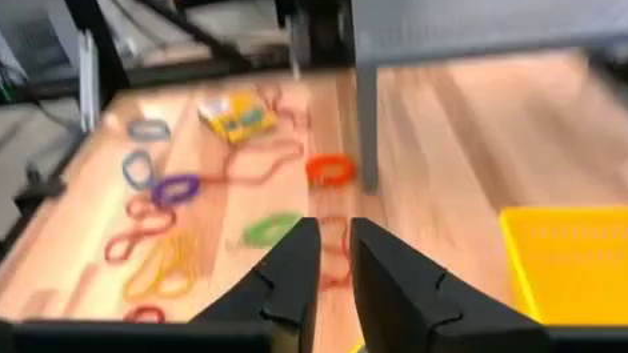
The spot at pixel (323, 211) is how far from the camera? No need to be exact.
44 cm
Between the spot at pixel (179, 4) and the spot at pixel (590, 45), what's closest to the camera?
The spot at pixel (590, 45)
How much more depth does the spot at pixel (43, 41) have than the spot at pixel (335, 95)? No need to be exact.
102 cm
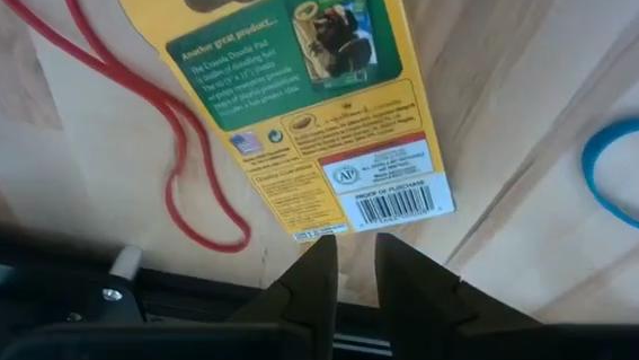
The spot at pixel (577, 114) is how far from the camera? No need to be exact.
13 cm
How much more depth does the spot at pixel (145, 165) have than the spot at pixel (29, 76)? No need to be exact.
3 cm
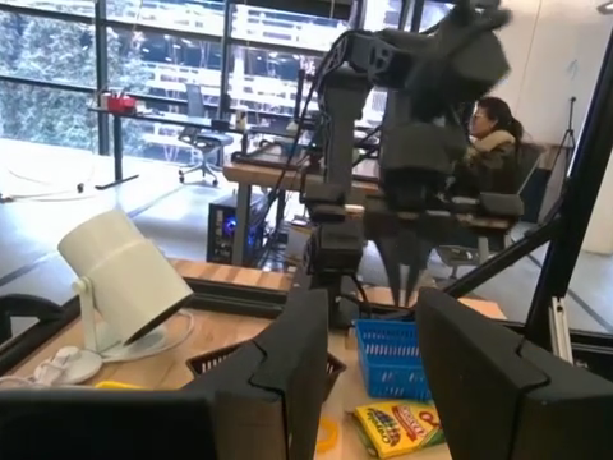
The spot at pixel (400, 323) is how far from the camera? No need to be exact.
61 cm
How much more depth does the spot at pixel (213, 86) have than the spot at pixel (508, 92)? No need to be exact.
54 cm
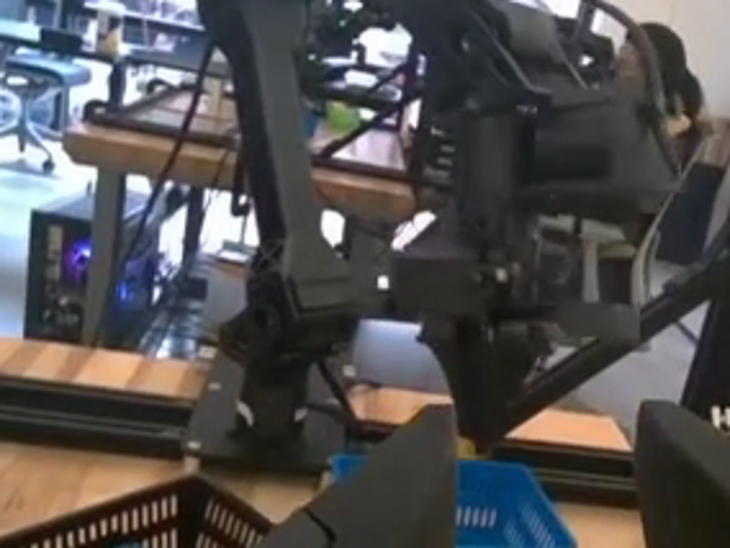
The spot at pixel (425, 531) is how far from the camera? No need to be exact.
8 cm
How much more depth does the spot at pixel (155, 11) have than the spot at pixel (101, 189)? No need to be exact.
205 cm
